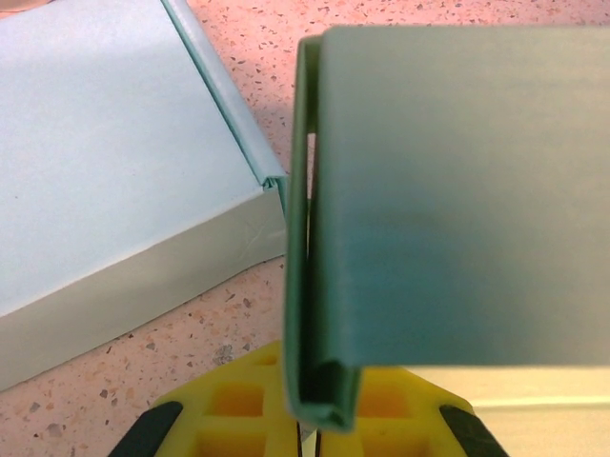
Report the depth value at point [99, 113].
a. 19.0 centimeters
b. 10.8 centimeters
b. 10.8 centimeters
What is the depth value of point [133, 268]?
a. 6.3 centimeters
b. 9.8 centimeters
b. 9.8 centimeters
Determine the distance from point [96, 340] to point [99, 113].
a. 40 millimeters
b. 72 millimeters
b. 72 millimeters
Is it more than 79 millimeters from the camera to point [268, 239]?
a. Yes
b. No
a. Yes
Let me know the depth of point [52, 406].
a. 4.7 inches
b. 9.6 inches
a. 4.7 inches
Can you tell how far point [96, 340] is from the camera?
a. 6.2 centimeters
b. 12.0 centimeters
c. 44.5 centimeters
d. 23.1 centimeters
b. 12.0 centimeters
